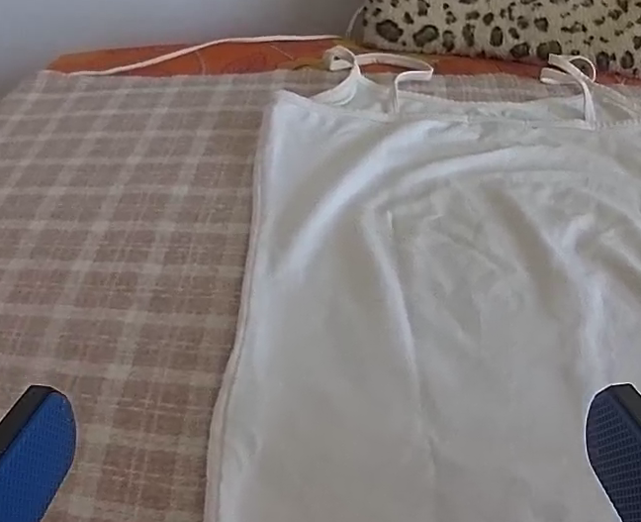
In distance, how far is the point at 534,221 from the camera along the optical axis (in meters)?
0.38

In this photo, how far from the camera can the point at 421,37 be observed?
570 millimetres

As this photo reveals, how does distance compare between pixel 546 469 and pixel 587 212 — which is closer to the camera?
pixel 546 469

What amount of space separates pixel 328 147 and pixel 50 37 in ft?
1.61

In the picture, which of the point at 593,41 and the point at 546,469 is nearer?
the point at 546,469

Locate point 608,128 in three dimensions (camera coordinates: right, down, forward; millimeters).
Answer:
(242, -108, 461)

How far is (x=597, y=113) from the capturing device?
1.606ft

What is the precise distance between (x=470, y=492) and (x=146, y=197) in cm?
28.9

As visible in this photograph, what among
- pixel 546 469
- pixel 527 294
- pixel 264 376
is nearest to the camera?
pixel 546 469

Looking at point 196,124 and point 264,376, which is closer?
point 264,376

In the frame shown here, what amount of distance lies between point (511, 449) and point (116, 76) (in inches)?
19.42

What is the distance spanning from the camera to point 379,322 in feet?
1.05

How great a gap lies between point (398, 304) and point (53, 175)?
28.6 centimetres

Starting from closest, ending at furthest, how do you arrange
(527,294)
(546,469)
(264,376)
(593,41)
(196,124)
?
(546,469) → (264,376) → (527,294) → (196,124) → (593,41)

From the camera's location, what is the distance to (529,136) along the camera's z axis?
0.45 meters

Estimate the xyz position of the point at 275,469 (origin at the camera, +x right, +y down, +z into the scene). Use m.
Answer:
(-0.020, 0.092, 0.259)

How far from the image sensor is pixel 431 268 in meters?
0.35

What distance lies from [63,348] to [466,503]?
8.82 inches

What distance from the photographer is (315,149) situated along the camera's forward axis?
42.8cm

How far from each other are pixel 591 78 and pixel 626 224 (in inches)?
9.43

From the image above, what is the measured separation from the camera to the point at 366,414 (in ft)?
0.92

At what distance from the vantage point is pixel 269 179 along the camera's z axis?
15.91 inches

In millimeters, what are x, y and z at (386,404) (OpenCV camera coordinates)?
(31, 68, 284)
